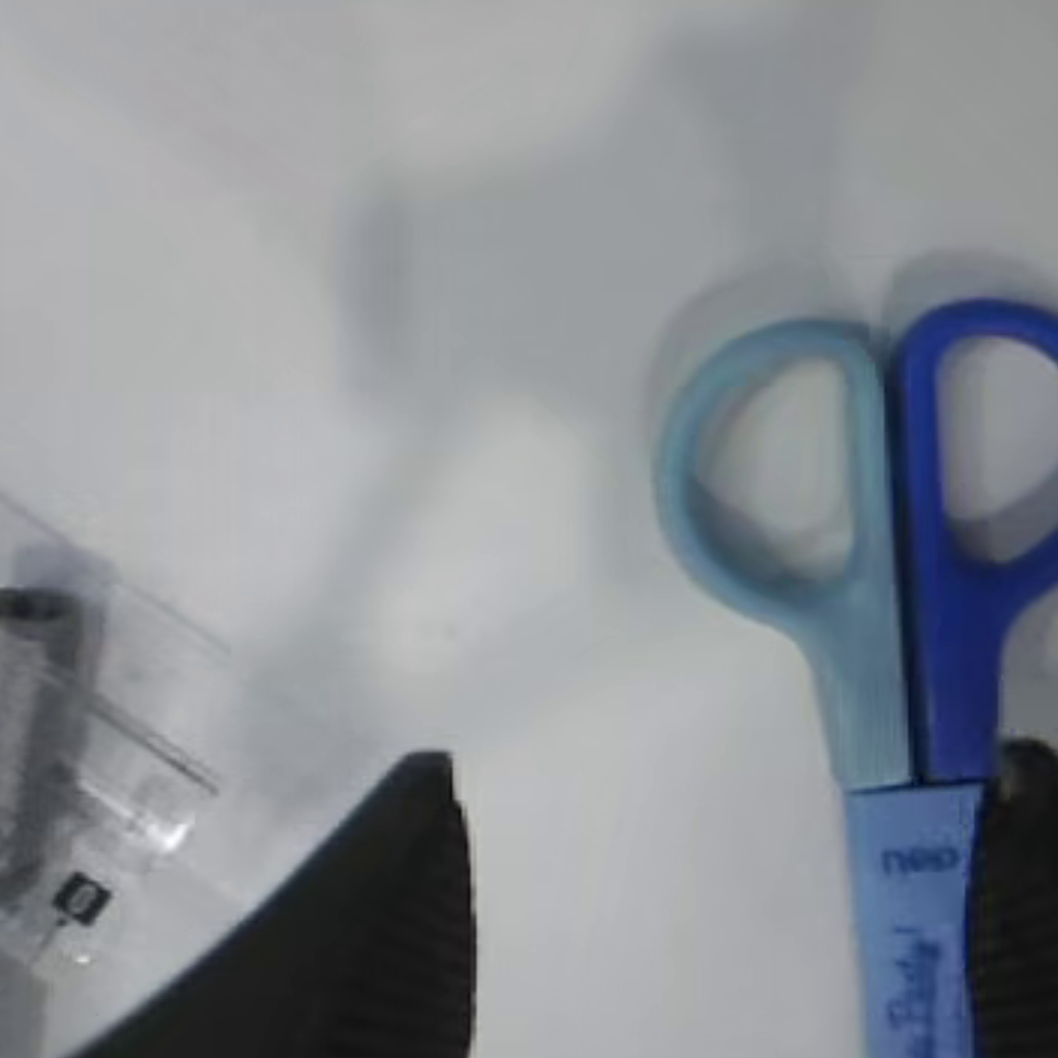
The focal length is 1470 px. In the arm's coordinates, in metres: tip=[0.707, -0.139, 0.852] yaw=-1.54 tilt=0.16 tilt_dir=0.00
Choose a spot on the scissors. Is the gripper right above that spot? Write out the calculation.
Scissors: at (900, 570)
Where the gripper would land: (704, 597)
Offset right in the picture ≈ 0.022 m
Offset up in the picture ≈ 0.002 m
Picture right, in the arm's axes = (cos(yaw), sin(yaw)) = (cos(-1.54), sin(-1.54)) = (0.031, -1.000)
Picture up, in the arm's axes = (-sin(yaw), cos(yaw)) = (1.000, 0.031)
Move = offset right × picture right + offset up × picture up = 0.022 × (0.031, -1.000) + 0.002 × (1.000, 0.031) = (0.003, -0.022) m
Target = tip + move = (0.707, -0.139) + (0.003, -0.022) = (0.710, -0.161) m
Distance to move = √(0.003² + (-0.022)²) = 0.022 m
Lined up (within 0.02 m)? 0.022 ≥ 0.02, so no
